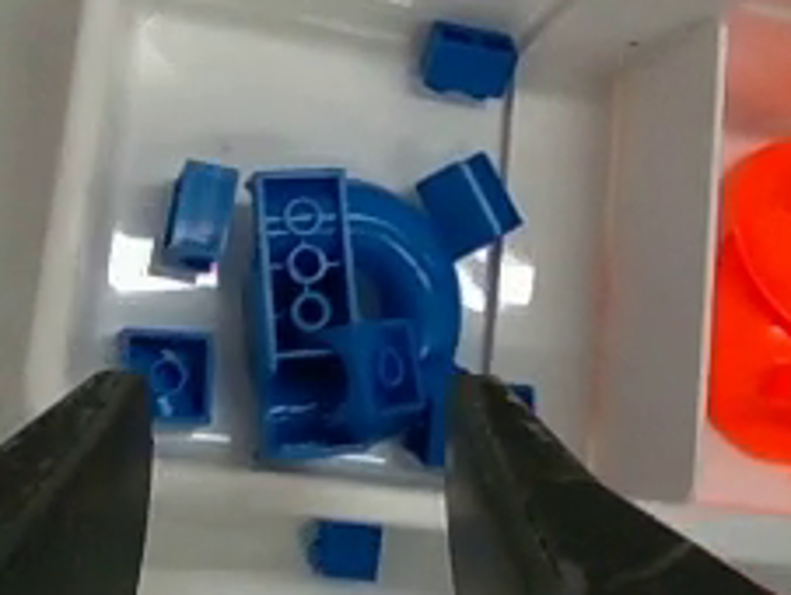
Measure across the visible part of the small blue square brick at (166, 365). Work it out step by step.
Actual size ≈ 1.6 cm
Edges: (166, 330), (166, 425)
Size in pixels = 425 - 330 = 95 px
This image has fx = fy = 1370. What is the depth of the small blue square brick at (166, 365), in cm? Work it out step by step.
Distance from the camera = focal length * actual size / size in pixels = 1370 * 1.6 / 95 = 23.1 cm
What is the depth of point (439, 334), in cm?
24.0
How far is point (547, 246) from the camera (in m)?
0.26
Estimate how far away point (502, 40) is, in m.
0.25
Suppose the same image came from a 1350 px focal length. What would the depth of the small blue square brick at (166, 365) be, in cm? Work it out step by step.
Distance from the camera = focal length * actual size / size in pixels = 1350 * 1.6 / 95 = 22.7 cm
